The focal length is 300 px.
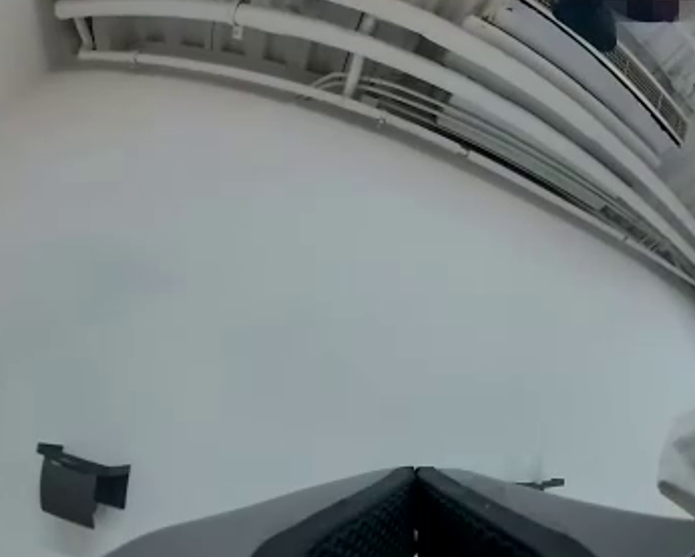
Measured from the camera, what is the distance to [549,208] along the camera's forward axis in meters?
1.681

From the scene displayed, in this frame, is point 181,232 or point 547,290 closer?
point 181,232

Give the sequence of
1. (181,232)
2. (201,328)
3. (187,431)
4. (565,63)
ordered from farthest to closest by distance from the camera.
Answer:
(565,63) → (181,232) → (201,328) → (187,431)

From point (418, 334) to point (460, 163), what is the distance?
3.708 ft

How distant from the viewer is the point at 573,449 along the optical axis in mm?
853

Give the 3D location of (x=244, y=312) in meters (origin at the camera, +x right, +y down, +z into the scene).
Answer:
(-0.302, 0.094, 0.878)

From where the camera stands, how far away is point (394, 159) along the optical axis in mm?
1441

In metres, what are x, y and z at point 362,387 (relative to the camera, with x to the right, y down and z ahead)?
(0.037, 0.312, 0.837)

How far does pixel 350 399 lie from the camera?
2.660 feet

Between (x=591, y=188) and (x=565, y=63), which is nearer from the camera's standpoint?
(x=565, y=63)

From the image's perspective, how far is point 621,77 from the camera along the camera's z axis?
40.70 inches

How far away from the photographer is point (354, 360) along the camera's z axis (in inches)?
34.37

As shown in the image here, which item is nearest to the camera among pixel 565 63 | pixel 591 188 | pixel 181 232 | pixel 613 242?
pixel 181 232

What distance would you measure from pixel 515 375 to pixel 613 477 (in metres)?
0.726

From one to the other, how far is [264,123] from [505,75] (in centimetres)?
110.7

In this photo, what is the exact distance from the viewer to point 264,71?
165.2 centimetres

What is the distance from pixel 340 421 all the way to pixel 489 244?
1.030 metres

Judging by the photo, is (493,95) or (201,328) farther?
(493,95)

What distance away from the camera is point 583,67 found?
110.5 centimetres

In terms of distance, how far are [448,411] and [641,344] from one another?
1.570 m

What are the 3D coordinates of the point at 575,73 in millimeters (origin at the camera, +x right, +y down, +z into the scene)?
(1086, -1110, 1151)

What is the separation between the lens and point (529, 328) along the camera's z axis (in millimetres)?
1108

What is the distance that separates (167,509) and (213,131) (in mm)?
1343
